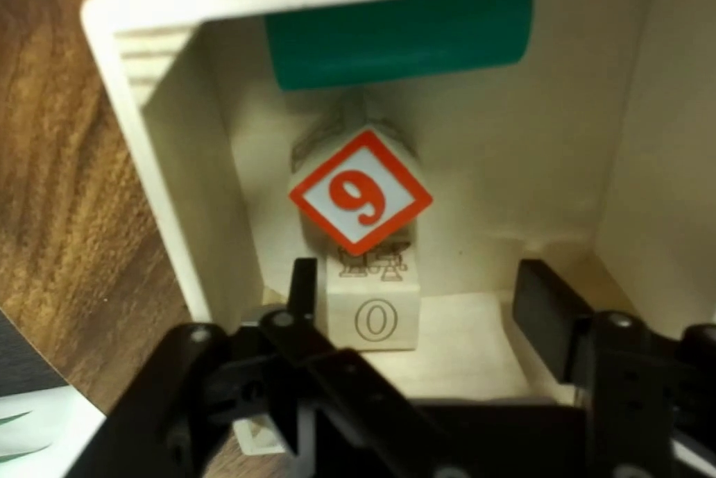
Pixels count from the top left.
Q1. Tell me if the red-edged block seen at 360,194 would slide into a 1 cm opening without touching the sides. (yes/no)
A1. No

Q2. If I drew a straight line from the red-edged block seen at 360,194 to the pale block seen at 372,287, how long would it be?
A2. 4 cm

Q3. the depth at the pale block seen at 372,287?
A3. 16 cm

